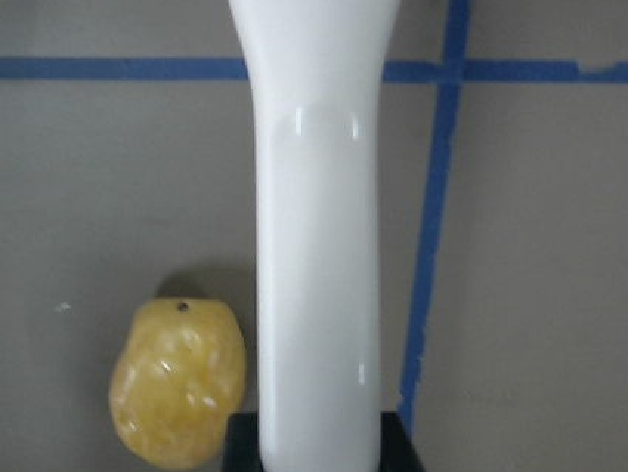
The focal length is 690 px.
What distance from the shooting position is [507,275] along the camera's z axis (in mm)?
346

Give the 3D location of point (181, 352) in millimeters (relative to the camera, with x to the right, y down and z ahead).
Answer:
(-57, 50, 294)

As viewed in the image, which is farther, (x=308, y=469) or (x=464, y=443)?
(x=464, y=443)

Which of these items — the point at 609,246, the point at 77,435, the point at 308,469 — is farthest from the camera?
the point at 77,435

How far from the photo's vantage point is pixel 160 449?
1.008ft

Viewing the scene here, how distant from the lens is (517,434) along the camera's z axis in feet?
1.276

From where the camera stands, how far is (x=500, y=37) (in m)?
0.297

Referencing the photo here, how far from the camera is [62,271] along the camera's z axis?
1.079ft

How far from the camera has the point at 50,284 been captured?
13.05 inches

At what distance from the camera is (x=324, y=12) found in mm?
119

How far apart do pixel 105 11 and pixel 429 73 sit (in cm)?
14.1

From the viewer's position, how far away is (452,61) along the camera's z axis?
299 mm

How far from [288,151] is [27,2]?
20.7 cm

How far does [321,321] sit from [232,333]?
7.39 inches

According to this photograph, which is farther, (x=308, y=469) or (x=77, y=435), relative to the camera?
(x=77, y=435)

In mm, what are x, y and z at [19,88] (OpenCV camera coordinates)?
(-129, -65, 291)

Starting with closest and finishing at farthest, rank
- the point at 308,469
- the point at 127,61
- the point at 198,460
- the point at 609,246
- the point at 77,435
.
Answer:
1. the point at 308,469
2. the point at 127,61
3. the point at 198,460
4. the point at 609,246
5. the point at 77,435

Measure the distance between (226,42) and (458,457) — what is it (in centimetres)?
25.9

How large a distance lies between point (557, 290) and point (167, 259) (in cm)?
19.3

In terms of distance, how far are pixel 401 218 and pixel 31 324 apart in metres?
0.192

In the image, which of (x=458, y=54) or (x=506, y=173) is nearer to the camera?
(x=458, y=54)

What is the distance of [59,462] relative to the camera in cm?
37.8

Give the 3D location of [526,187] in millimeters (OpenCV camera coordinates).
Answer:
(99, -23, 327)
